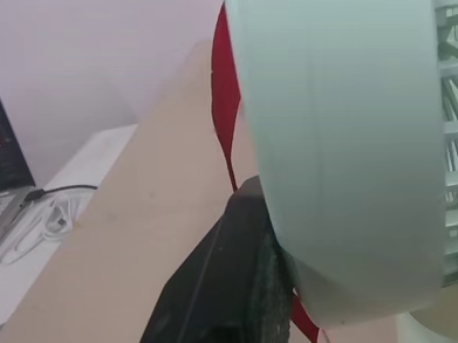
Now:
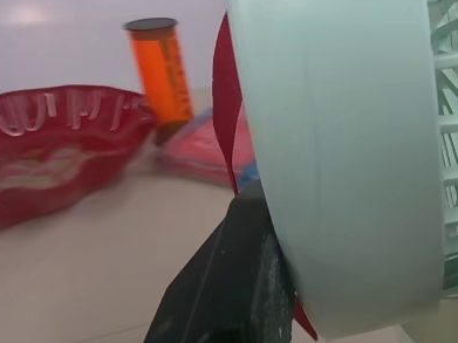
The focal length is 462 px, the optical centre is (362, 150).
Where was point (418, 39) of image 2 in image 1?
moved
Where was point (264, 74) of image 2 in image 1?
moved
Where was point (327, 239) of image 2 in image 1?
moved
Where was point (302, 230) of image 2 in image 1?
moved
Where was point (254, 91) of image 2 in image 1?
moved
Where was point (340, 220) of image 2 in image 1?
moved
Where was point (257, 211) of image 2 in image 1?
on the gripper
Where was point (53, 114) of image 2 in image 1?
hidden
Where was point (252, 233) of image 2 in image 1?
on the gripper
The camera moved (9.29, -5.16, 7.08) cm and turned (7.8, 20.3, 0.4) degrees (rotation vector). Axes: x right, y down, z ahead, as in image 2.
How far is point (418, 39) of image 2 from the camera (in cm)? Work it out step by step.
In image 1: it moved, so can't triangulate
Estimated depth: about 6.1 cm
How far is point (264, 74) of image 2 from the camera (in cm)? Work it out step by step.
In image 1: it moved, so can't triangulate
Estimated depth: about 6.0 cm
